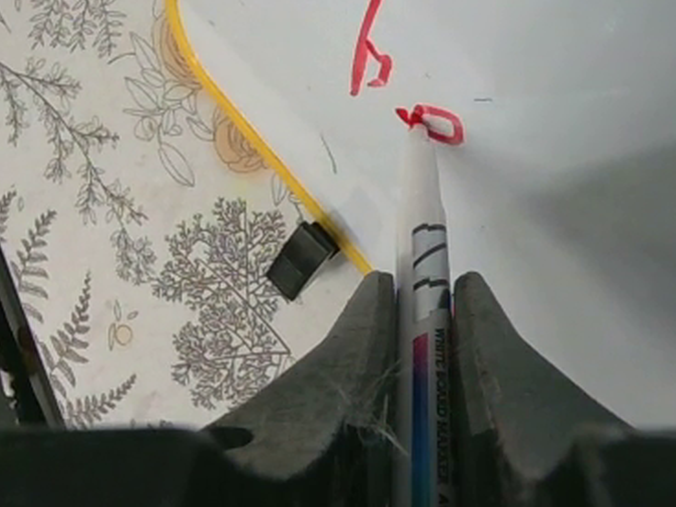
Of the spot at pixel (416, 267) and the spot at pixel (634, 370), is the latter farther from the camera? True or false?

true

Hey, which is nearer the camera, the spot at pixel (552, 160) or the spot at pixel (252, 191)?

the spot at pixel (552, 160)

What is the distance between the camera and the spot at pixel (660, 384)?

approx. 171 mm

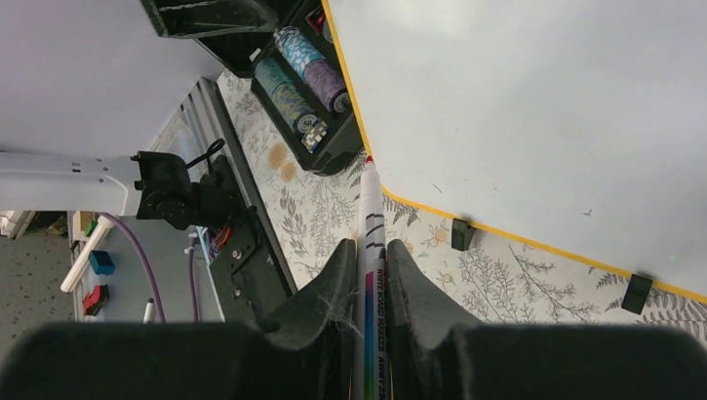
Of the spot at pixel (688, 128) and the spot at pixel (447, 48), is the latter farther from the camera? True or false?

true

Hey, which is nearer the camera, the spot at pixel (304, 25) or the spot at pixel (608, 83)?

the spot at pixel (608, 83)

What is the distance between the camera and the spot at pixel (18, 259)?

approx. 2289 mm

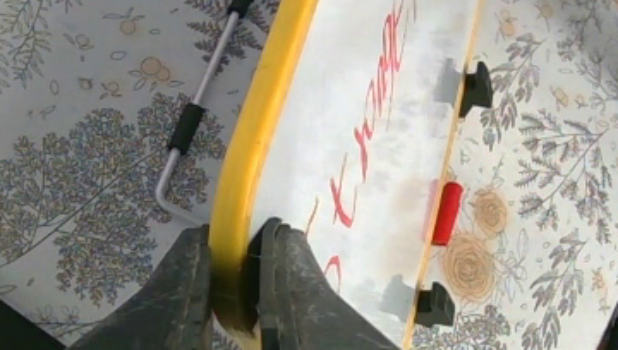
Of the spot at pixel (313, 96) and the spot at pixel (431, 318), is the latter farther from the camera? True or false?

true

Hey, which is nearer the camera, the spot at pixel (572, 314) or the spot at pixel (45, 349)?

the spot at pixel (45, 349)

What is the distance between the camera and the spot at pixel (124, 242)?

approx. 352 mm

